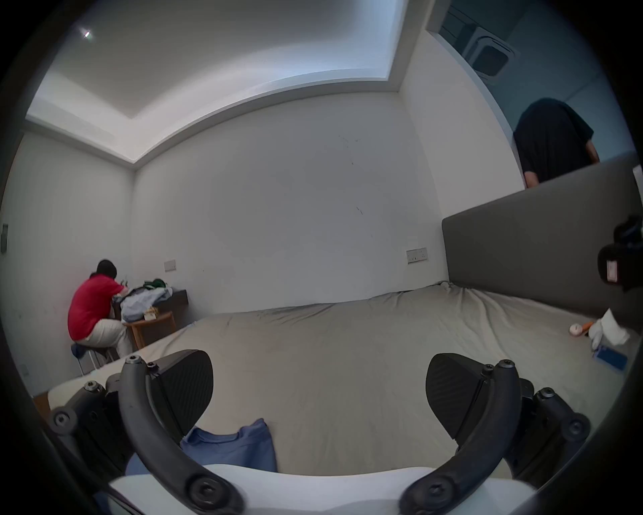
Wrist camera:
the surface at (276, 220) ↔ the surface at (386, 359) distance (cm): 121
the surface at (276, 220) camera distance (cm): 142
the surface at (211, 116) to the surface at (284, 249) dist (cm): 154
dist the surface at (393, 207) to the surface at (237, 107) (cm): 170
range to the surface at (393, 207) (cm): 137
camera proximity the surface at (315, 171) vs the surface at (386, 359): surface at (386, 359)
